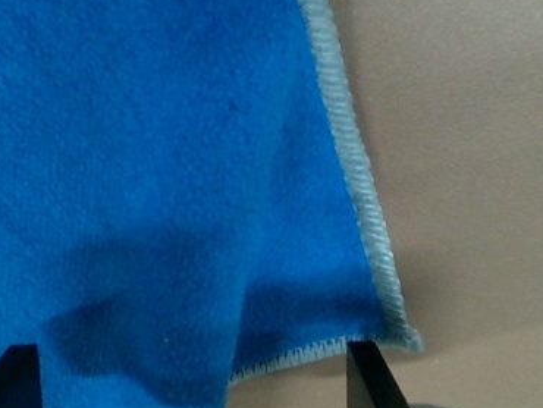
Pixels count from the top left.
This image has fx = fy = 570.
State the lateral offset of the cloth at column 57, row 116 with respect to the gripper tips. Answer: 0.028 metres to the left
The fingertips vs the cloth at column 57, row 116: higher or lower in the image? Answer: lower
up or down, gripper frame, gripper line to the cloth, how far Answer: 0.071 metres up
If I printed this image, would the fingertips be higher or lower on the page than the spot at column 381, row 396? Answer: higher
